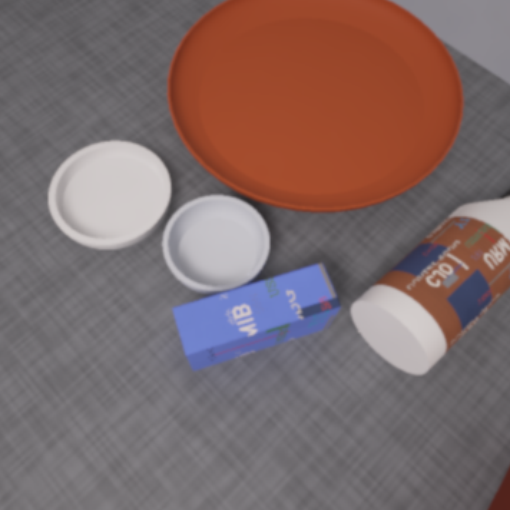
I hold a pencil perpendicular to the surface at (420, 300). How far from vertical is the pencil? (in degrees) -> 6°
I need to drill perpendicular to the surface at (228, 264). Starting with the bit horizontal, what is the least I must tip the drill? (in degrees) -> 90°
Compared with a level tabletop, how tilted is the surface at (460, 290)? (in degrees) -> 17°
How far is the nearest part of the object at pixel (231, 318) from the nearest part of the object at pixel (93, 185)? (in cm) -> 7.0 cm
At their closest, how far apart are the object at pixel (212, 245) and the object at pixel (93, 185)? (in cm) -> 1.1 cm
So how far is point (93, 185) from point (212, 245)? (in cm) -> 10.3 cm
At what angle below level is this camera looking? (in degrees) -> 64°
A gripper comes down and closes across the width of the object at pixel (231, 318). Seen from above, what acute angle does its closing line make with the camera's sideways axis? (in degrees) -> 67°
